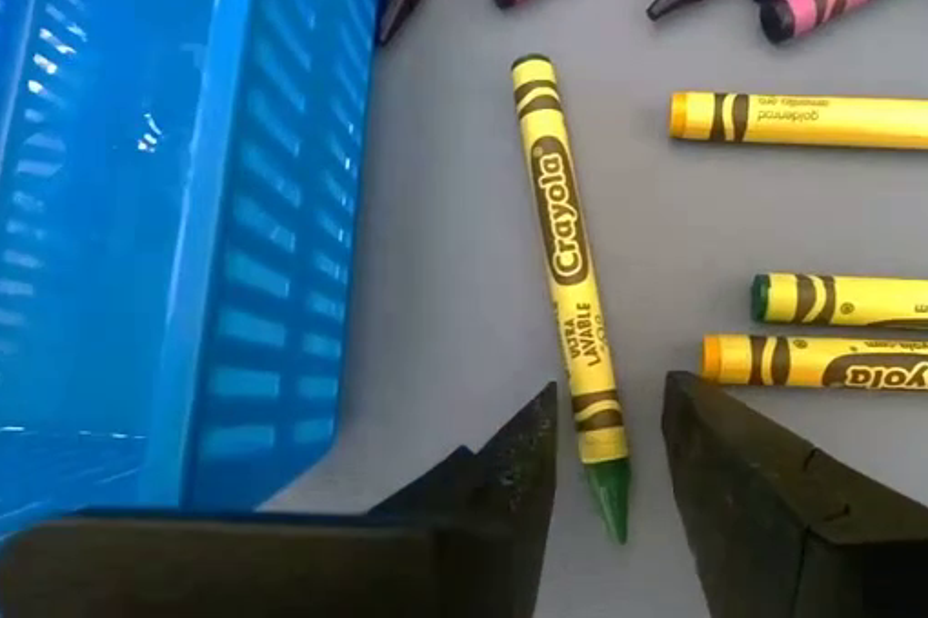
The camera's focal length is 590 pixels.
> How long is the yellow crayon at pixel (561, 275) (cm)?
About 9.2 centimeters.
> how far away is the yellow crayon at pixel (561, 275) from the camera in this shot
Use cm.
That's 10.8 centimeters.
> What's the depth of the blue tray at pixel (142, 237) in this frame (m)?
I'd say 0.123 meters.
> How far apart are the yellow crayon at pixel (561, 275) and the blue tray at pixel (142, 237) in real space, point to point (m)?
0.090 meters
